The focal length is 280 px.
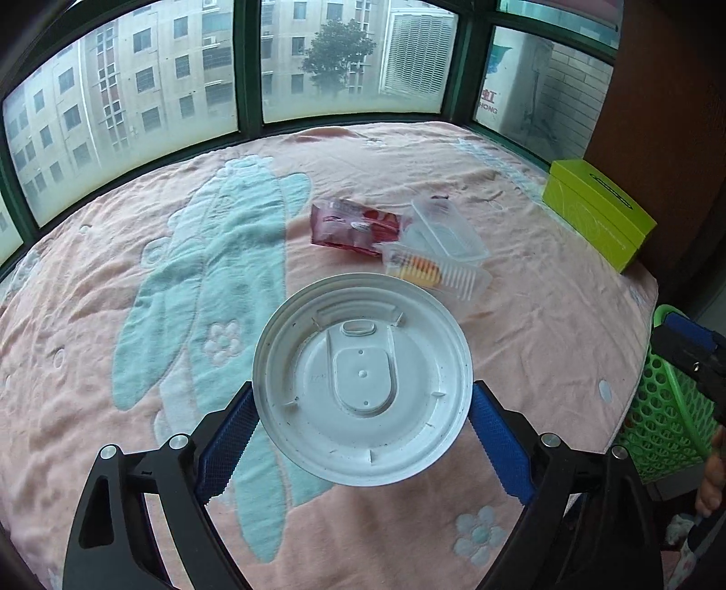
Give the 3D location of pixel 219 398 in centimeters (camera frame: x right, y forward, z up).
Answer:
(-10.2, 17.5, -6.4)

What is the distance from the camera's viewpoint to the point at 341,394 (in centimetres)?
11.5

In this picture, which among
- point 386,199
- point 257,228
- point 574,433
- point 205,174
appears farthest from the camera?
point 205,174

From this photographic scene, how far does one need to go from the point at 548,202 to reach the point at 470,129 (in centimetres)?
47.0

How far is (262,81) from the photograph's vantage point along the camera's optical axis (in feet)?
1.375

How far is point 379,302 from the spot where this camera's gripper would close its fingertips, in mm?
39

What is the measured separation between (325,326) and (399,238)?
174mm

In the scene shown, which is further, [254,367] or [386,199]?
[386,199]

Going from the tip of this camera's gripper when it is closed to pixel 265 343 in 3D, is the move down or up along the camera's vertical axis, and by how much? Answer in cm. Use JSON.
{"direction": "up", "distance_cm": 2.0}

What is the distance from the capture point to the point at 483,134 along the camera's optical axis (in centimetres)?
67.5

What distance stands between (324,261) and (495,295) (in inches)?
6.73

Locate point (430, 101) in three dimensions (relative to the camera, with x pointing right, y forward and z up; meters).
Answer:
(0.210, 0.670, 0.639)

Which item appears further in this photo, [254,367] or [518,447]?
[254,367]

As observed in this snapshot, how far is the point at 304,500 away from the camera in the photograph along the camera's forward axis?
13.9cm

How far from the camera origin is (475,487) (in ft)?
0.479

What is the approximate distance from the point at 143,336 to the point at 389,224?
270mm

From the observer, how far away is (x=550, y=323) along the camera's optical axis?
0.774ft

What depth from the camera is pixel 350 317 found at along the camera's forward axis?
13.4 cm

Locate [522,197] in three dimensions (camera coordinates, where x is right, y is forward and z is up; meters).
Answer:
(0.281, 0.407, 0.196)

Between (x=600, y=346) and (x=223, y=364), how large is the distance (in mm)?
365

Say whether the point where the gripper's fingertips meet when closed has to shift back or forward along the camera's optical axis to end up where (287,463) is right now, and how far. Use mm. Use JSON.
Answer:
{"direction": "forward", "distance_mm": 22}

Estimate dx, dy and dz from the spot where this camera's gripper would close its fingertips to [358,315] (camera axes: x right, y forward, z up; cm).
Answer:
(-0.2, 0.5, 3.2)

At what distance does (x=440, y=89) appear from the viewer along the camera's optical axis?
641 mm

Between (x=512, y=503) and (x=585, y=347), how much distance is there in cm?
17.8

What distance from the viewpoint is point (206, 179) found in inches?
14.53

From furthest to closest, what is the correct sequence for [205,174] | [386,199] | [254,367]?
[205,174], [386,199], [254,367]
